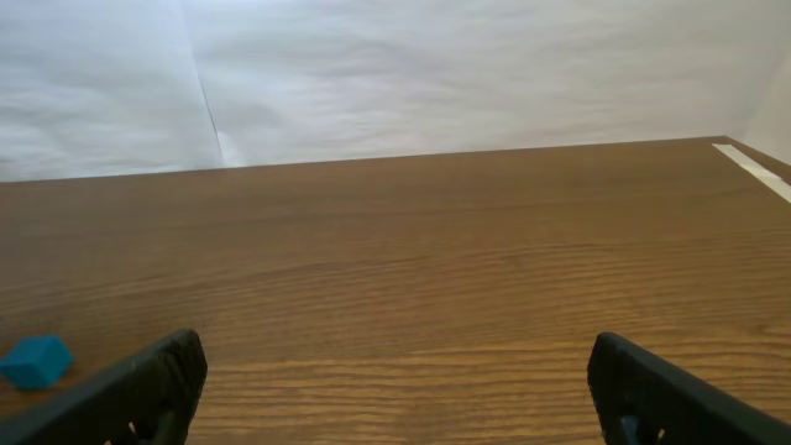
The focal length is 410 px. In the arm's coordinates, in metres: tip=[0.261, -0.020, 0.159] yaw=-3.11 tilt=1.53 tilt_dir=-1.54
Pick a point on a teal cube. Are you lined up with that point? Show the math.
Teal cube: pixel (35, 361)
Where the gripper would land, going straight down: below the picture
Offset right in the picture ~ -0.269 m
Offset up in the picture ~ 0.127 m
Picture right, in the arm's axes = (cos(yaw), sin(yaw)) = (cos(-3.11), sin(-3.11)) = (-1.000, -0.032)
Picture up, in the arm's axes = (-sin(yaw), cos(yaw)) = (0.032, -1.000)
Move = offset right * picture right + offset up * picture up = -0.269 * (-1.000, -0.032) + 0.127 * (0.032, -1.000) = (0.273, -0.118) m
New position = tip + move = (0.261, -0.020) + (0.273, -0.118) = (0.534, -0.138) m
Distance to move = sqrt(0.273**2 + (-0.118)**2) = 0.297 m
Lined up (within 0.02 m)? 0.297 >= 0.02, so no
